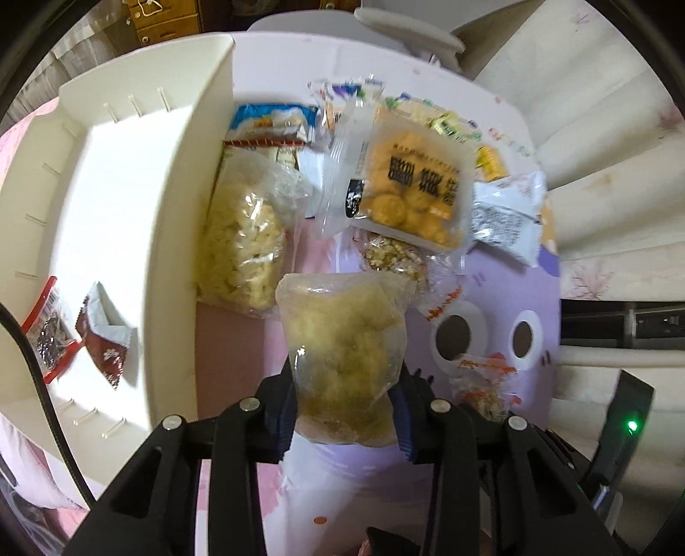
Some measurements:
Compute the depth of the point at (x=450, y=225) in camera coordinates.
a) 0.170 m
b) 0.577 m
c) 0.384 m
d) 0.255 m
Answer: a
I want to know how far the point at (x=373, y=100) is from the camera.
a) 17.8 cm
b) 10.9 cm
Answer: a
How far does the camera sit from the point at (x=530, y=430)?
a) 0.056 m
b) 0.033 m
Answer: a
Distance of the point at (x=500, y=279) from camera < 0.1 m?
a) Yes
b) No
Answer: b
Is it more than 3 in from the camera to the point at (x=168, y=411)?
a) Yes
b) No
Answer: a
